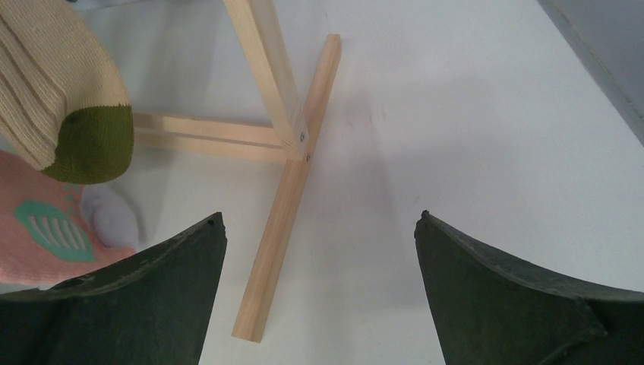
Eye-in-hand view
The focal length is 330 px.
Q1. please estimate depth for the cream green-toed sock located at (67, 91)
(in millimeters) Roughly is fine.
A1. about 175 mm

Q2. Is the spot at (427, 252) nearer to the point the photo was taken from than the spot at (443, 169)? True or false?
A2. true

Q3. What is the depth value of the spot at (441, 128)? (in millimeters) Roughly is fine.
A3. about 272 mm

Q4. please estimate depth for the spot at (398, 339)
(in millimeters) Roughly is fine.
A4. about 197 mm

Q5. What depth would a depth sensor at the camera report for the spot at (425, 83)? (in millimeters) Roughly is fine.
A5. about 299 mm

Q6. For the spot at (518, 263) and the spot at (316, 61), whose distance to the camera is larger?
A6. the spot at (316, 61)

Q7. What's the length of the vector from the spot at (398, 339) to the cream green-toed sock located at (67, 91)? (in millimeters) Roughly is fine.
A7. about 234 mm

Q8. Measure the straight-line distance from the spot at (427, 252) to the spot at (441, 128). (in millimeters) Roughly is fine.
A8. about 168 mm

